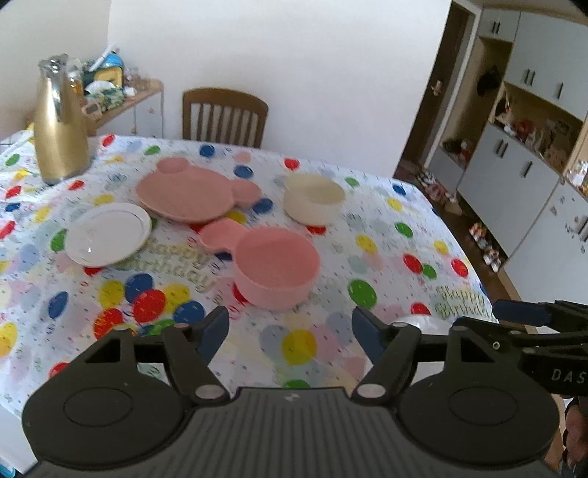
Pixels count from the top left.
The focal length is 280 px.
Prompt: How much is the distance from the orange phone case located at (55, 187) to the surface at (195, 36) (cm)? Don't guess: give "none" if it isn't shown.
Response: none

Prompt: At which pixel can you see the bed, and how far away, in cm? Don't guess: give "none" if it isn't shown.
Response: none

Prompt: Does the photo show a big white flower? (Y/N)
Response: N.

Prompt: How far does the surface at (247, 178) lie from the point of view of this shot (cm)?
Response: The camera's distance to the surface at (247, 178) comes out to 58.1 cm.

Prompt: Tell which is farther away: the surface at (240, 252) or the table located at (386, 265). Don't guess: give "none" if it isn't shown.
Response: Of the pair the surface at (240, 252) and the table located at (386, 265), the one farther out is the table located at (386, 265).

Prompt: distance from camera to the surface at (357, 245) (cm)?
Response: The camera sees the surface at (357, 245) at a depth of 48.5 cm.

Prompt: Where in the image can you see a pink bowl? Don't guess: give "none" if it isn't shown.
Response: (276, 267)

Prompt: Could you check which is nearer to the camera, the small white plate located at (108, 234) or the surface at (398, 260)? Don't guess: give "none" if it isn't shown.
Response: For the small white plate located at (108, 234) versus the surface at (398, 260), closer to the camera is the small white plate located at (108, 234).

